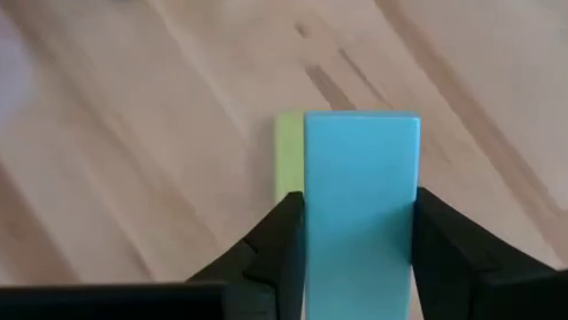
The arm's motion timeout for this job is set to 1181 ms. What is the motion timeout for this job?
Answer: The motion timeout is 1181 ms.
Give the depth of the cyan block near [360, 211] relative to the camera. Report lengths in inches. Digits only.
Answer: 3.7
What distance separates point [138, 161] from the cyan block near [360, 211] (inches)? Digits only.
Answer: 6.1
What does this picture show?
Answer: Black gripper fingers are on either side of a light blue block, with a pale green object partly hidden behind it, above a wooden surface.
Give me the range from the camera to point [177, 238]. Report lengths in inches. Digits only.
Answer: 8.3
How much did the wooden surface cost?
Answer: Can't tell from the photo.
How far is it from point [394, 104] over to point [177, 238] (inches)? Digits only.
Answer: 5.4
